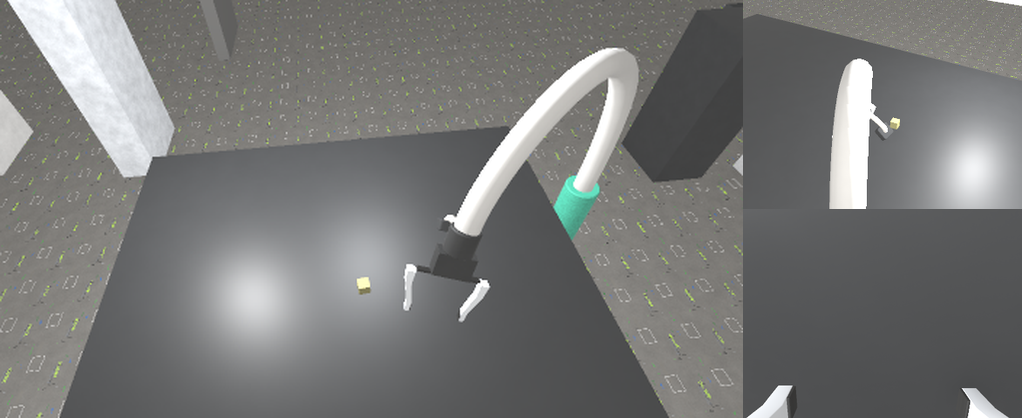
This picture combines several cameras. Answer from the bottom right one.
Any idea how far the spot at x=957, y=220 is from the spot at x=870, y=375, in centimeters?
Looks like 11.8 centimeters.

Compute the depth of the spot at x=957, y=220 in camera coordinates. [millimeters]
Maybe 118 millimeters.

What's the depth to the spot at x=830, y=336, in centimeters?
The camera is 17.2 centimeters from the spot at x=830, y=336.

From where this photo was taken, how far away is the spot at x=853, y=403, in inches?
The depth is 8.4 inches.

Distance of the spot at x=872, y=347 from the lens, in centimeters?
It's roughly 17.1 centimeters from the lens.

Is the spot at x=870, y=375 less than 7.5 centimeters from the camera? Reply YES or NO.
NO

